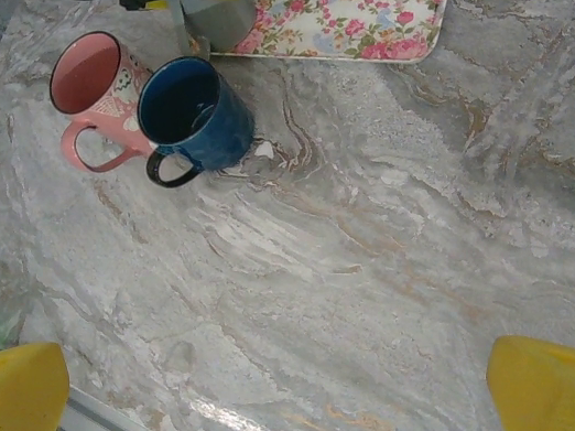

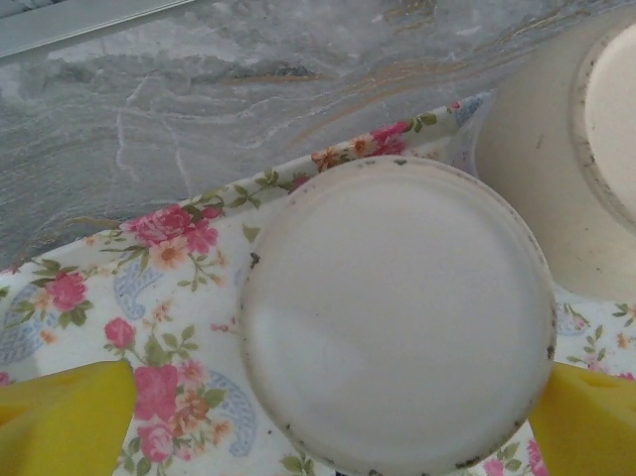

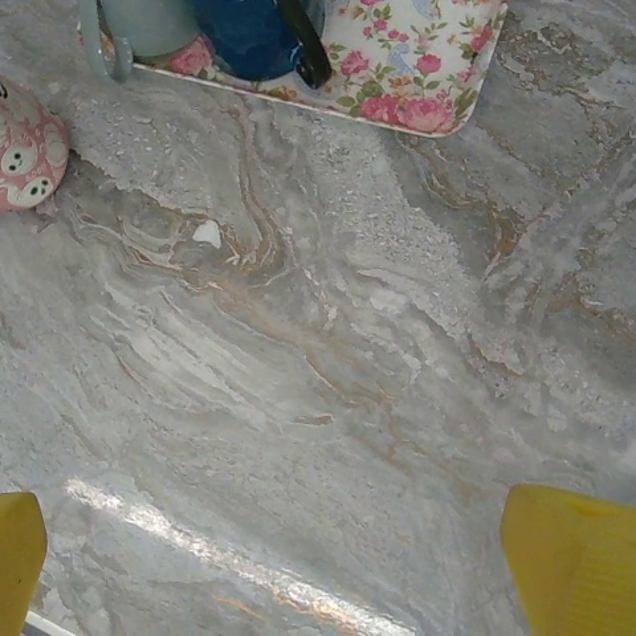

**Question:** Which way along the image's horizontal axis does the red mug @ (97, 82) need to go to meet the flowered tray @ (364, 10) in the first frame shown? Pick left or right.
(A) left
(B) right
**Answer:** B

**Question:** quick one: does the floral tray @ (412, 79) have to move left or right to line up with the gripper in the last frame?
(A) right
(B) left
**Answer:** B

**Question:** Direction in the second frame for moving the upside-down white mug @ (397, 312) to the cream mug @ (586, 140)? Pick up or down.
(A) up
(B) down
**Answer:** A

